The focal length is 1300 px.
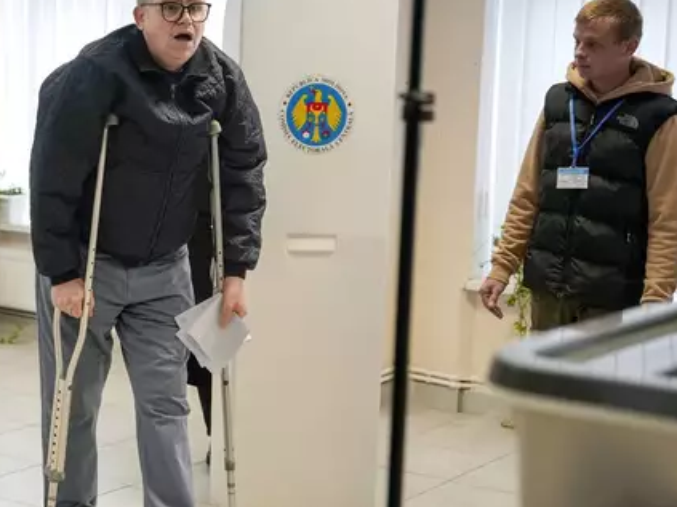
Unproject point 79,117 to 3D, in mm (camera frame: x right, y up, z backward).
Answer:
(-581, 305, -2890)

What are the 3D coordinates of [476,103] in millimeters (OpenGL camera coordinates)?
(531, 581, -5047)

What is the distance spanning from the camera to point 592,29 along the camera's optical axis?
3095 millimetres

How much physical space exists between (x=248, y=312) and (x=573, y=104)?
1.06m

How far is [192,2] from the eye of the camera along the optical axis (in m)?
2.95

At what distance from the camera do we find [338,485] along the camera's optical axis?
377cm

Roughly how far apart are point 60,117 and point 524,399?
1979mm

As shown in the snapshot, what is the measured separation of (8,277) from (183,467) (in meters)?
3.77

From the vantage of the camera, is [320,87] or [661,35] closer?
[320,87]

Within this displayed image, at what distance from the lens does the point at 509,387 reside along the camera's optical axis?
45.4 inches

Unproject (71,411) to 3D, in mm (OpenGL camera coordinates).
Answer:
(-656, -389, -3160)

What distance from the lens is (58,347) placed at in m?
3.04

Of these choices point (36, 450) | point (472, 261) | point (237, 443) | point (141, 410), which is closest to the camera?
point (141, 410)

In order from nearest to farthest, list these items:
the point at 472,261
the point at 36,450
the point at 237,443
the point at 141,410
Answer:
1. the point at 141,410
2. the point at 237,443
3. the point at 36,450
4. the point at 472,261

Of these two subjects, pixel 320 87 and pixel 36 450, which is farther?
pixel 36 450

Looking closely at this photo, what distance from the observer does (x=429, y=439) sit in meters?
4.76

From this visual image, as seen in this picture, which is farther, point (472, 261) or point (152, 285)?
point (472, 261)

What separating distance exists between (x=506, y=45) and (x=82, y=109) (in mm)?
2459

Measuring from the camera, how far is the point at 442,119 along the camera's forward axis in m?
5.12

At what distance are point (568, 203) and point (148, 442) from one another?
1183 mm

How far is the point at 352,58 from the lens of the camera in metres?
3.61

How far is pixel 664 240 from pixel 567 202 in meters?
0.26

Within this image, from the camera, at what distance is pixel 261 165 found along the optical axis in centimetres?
328
